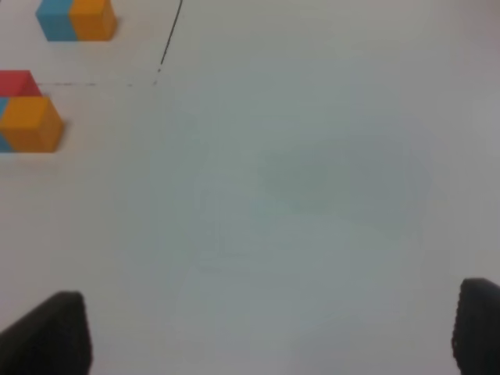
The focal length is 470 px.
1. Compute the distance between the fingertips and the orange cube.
approx. 397 mm
